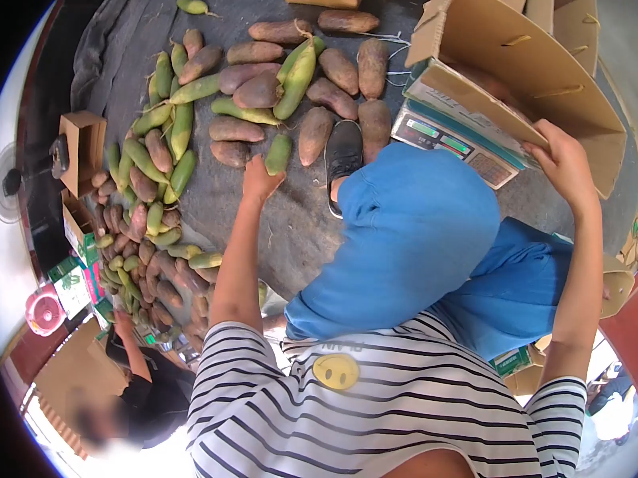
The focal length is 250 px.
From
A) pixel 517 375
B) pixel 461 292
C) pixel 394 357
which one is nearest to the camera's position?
pixel 394 357

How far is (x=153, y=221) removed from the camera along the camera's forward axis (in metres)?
0.719

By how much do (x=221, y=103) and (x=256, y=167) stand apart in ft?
0.963

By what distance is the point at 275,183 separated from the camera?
0.489 m

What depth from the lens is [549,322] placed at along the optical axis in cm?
23.2

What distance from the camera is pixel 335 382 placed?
20.7cm

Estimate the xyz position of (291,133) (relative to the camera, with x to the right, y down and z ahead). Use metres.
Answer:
(-0.076, -0.276, 0.599)

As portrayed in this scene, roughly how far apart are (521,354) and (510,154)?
581 mm

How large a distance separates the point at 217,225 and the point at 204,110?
37.5cm

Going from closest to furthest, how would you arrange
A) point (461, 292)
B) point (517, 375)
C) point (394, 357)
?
1. point (394, 357)
2. point (461, 292)
3. point (517, 375)

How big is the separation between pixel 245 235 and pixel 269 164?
0.265 meters

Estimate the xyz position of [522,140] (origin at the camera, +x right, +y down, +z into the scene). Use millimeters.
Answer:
(263, -132, 220)

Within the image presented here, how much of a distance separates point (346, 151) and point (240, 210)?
28.0 cm

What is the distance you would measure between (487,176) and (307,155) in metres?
0.461

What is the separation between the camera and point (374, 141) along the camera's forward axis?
0.519 metres

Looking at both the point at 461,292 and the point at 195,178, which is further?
the point at 195,178

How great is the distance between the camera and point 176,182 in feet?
2.240

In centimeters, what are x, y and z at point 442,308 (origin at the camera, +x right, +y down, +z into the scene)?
(22.0, 12.9, 39.3)

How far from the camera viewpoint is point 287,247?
29.32 inches

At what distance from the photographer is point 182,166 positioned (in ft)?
2.174

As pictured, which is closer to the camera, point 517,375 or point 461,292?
point 461,292

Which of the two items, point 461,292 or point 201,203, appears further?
point 201,203

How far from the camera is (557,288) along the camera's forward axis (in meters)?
0.226
